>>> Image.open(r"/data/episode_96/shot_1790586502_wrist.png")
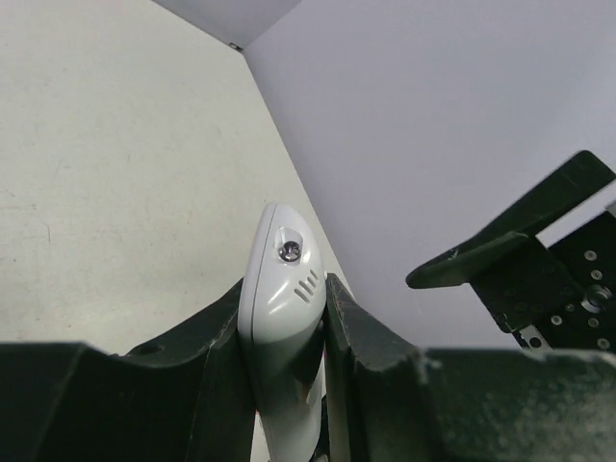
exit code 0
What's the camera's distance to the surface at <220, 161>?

0.605 m

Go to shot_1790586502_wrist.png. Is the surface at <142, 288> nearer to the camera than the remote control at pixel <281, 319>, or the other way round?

the remote control at pixel <281, 319>

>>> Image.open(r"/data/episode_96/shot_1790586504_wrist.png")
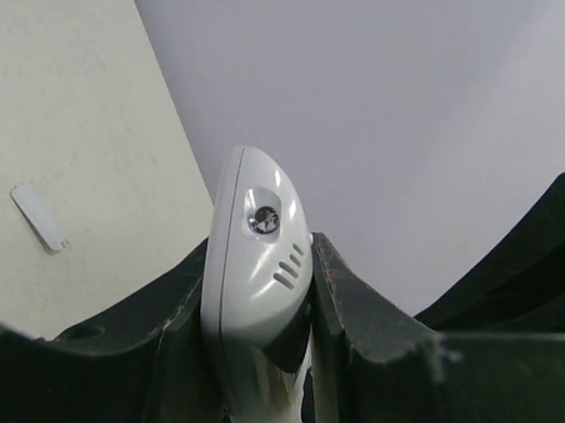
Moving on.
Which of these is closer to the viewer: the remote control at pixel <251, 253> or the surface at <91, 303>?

the remote control at pixel <251, 253>

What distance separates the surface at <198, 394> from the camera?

0.093 m

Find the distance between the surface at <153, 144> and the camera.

0.714 m

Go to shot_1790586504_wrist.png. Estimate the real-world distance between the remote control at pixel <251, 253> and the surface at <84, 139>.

0.490 m

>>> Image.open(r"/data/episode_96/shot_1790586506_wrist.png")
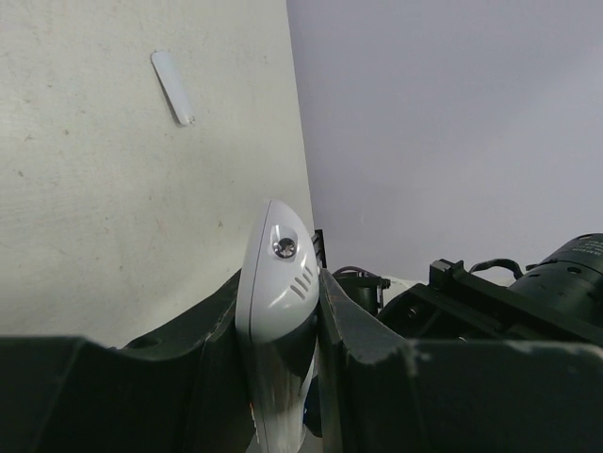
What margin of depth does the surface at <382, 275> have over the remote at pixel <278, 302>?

0.723 m

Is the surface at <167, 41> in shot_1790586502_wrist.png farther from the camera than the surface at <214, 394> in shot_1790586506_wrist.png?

yes

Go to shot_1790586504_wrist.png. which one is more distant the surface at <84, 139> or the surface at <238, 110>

the surface at <238, 110>

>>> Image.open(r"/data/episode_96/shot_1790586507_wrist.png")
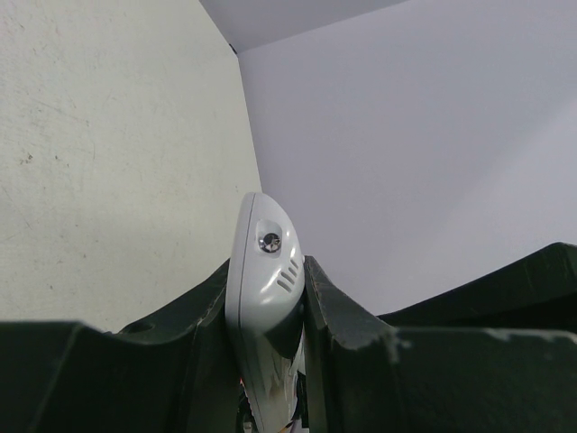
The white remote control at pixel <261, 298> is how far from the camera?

0.088 m

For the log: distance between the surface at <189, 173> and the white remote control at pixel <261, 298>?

0.441 m

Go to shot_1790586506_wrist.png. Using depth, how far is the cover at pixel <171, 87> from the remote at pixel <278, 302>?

0.283 m

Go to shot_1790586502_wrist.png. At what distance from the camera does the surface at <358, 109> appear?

0.813 m

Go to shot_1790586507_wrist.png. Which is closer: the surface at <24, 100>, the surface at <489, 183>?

the surface at <24, 100>

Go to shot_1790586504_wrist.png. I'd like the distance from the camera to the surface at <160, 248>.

0.602 m

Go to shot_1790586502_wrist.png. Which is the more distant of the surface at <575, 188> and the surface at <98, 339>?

the surface at <98, 339>

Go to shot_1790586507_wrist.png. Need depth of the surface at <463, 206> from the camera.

0.789 m

